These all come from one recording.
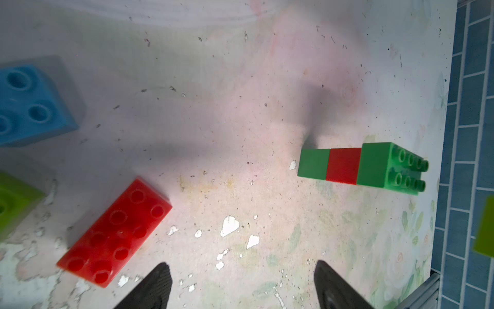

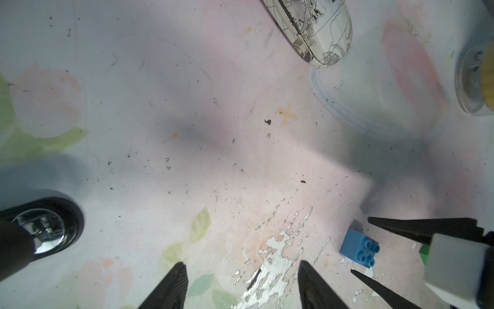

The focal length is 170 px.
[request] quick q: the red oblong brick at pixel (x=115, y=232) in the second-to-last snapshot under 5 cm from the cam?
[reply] nope
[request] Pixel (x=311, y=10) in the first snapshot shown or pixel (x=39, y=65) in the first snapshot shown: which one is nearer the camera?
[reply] pixel (x=39, y=65) in the first snapshot shown
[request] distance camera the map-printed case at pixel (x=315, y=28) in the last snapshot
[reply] 14.9 cm
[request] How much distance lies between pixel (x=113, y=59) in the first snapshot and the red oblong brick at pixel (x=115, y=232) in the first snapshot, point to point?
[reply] 11.1 cm
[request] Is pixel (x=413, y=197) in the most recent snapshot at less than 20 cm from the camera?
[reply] nope
